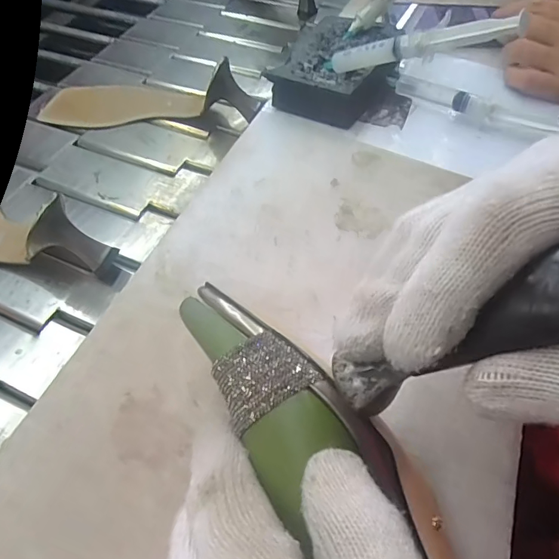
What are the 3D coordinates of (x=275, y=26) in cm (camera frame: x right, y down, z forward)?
(-0.6, -35.9, 64.1)

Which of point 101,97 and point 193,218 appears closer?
point 193,218

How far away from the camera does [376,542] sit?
0.13 meters

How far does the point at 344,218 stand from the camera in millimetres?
333

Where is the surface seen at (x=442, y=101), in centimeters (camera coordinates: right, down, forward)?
(14.2, -15.5, 39.4)

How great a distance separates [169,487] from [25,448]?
80mm

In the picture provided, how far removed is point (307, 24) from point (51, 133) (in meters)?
0.38

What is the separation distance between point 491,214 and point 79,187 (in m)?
0.40

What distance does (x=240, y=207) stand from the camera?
13.37 inches

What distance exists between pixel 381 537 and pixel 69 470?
17.2 centimetres

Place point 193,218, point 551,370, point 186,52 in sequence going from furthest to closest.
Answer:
point 186,52 > point 193,218 > point 551,370

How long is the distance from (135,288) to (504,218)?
23.4 cm

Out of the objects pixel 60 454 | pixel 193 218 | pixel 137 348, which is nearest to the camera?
pixel 60 454

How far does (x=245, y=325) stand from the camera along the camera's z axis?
196 millimetres

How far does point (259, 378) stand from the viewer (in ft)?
0.59

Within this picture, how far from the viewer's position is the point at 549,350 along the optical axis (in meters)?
0.13

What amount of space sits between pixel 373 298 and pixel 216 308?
0.08m

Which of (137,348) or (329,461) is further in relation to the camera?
(137,348)

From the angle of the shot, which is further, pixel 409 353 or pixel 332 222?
pixel 332 222

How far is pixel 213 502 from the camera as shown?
0.15 m

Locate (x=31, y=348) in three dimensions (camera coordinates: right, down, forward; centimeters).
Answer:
(-18.2, 5.1, 33.3)

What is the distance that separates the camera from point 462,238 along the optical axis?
13.2 cm

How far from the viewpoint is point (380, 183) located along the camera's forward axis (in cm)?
35.2
